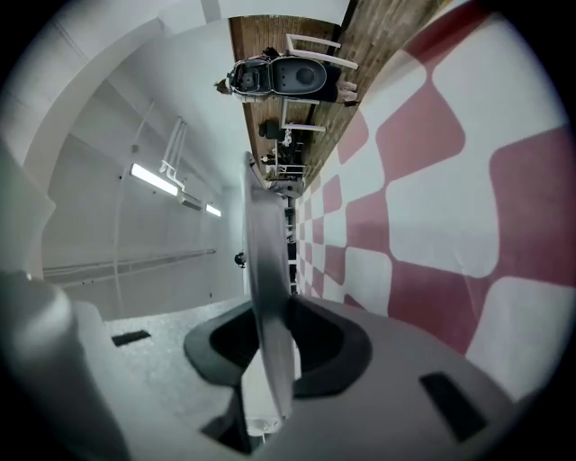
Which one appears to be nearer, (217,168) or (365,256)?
(365,256)

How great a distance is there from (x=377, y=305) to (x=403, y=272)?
0.178 feet

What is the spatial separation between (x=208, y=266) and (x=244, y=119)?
17.136ft

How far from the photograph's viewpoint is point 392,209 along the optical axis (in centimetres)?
11.0

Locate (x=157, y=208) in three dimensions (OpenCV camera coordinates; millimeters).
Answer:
(-2795, -505, 2426)

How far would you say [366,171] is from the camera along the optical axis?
144 millimetres

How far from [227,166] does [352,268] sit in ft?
15.855

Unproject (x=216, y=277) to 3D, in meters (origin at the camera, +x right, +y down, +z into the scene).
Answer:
(-2.912, 2.119, 5.639)

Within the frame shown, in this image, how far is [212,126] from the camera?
2393 millimetres

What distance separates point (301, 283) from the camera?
526 millimetres

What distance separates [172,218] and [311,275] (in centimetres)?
397.2

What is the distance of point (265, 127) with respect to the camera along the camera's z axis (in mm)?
2600

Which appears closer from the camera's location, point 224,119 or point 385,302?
point 385,302

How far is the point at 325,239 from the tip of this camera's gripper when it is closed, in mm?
210

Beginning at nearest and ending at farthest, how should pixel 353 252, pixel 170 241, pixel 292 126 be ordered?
pixel 353 252
pixel 292 126
pixel 170 241

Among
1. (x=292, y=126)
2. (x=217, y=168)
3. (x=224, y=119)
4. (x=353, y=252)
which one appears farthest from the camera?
(x=217, y=168)

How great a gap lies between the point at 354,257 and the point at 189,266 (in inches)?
191.70

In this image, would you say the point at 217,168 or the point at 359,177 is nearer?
the point at 359,177

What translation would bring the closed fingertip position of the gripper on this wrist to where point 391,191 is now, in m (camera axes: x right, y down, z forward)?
(0.115, -0.091, 0.002)

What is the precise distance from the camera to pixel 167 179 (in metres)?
2.129

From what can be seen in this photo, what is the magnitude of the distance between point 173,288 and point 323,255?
4.269 m

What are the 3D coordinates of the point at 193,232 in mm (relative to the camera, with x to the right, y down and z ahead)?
(-2897, 65, 4092)

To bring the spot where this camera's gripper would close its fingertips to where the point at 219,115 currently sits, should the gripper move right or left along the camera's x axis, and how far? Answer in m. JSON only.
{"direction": "left", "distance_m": 1.254}

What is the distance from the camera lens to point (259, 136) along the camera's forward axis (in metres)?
2.947

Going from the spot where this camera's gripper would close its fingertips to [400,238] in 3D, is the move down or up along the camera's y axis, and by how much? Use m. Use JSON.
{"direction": "up", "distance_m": 0.046}

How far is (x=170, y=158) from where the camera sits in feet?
6.570

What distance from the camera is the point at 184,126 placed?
213.6 centimetres
